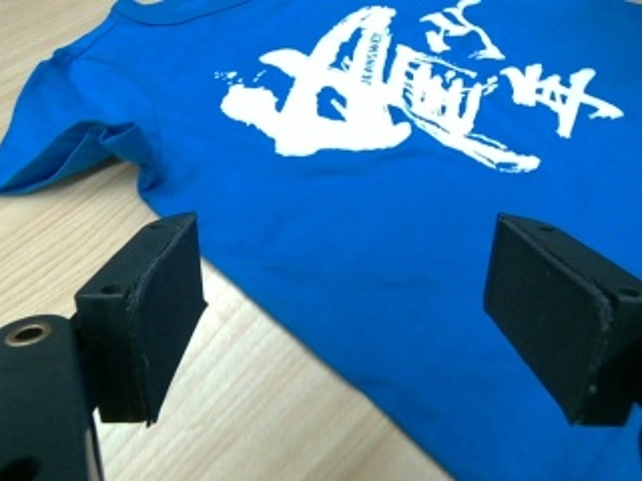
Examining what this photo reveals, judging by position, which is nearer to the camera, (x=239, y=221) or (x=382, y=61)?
(x=239, y=221)

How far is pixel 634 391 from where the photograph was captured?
0.072 meters

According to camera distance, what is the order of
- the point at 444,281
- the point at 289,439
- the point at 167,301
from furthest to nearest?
1. the point at 444,281
2. the point at 289,439
3. the point at 167,301

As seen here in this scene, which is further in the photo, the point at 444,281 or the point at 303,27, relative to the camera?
the point at 303,27

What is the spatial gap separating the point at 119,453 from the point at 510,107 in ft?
0.849

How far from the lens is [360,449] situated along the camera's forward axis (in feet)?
0.522

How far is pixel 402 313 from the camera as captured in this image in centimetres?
18.7

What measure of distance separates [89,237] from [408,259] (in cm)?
16.0

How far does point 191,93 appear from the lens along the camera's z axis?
275 mm

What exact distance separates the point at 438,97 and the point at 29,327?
24.4 centimetres

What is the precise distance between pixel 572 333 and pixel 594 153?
189 mm

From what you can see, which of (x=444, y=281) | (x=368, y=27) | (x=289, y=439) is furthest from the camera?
(x=368, y=27)

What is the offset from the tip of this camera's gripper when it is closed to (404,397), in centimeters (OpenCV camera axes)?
(2.5, 5.8, 5.6)

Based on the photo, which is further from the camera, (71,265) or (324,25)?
(324,25)

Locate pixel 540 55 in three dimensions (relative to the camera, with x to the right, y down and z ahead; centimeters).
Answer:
(13.8, -11.7, 27.6)

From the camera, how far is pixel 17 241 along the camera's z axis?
0.221 metres

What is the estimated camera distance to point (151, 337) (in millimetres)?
77

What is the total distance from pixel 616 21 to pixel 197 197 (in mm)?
296

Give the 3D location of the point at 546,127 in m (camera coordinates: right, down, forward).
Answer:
(0.123, -0.062, 0.240)

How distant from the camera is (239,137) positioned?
0.250m

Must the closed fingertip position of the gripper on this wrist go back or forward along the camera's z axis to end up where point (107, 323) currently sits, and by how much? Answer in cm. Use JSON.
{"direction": "back", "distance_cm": 4.1}

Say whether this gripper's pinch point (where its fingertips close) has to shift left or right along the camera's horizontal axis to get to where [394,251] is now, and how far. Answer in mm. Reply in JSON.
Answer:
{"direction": "right", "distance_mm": 27}

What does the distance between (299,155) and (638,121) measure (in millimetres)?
186

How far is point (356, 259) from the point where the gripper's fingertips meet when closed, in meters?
0.091

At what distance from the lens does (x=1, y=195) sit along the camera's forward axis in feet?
0.786

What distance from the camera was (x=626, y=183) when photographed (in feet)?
0.713

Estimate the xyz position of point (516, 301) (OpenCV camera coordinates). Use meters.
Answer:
(0.043, 0.013, 0.096)
